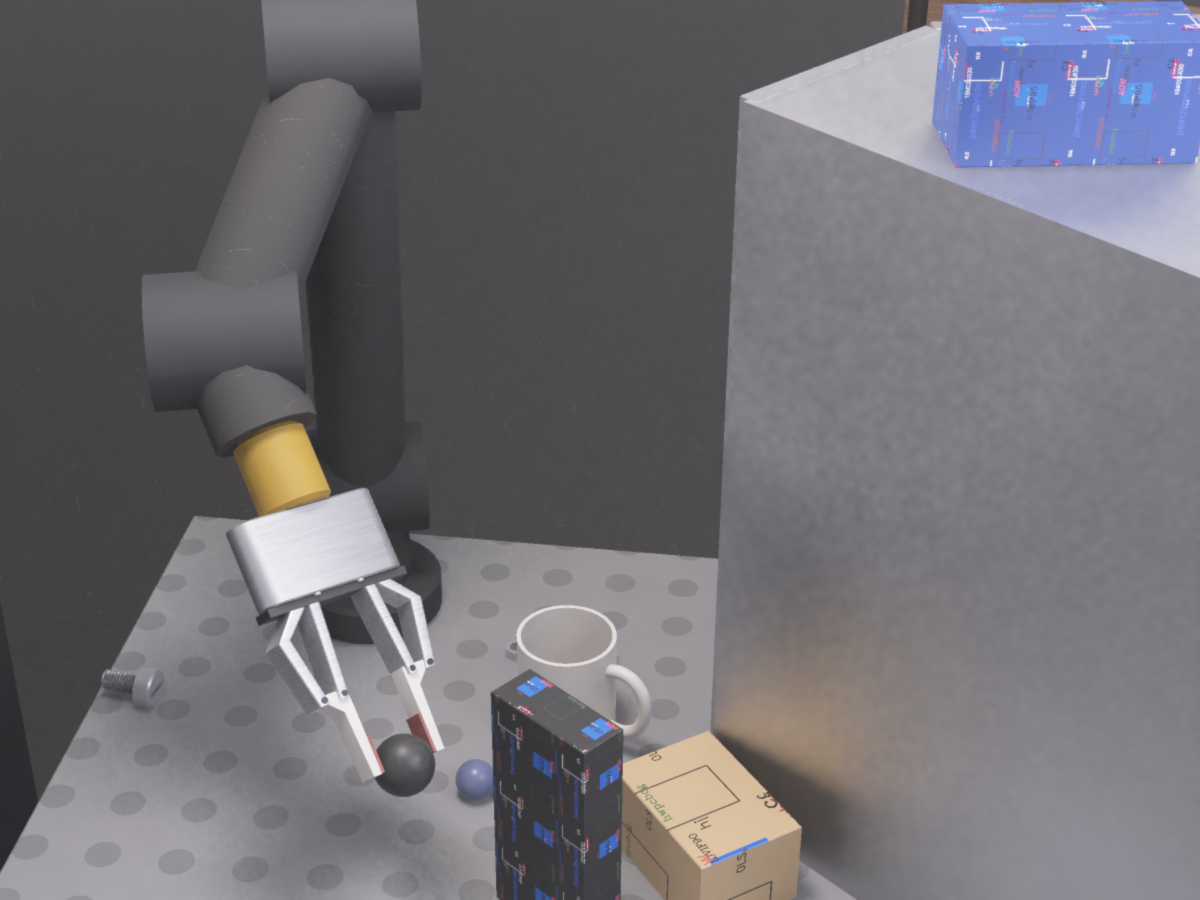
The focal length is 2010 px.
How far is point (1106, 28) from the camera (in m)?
1.104
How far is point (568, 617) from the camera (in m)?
1.543
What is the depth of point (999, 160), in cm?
111.9
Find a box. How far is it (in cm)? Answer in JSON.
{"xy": [1068, 84], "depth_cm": 109.7}
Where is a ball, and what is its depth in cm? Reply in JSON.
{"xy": [405, 765], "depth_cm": 124.7}
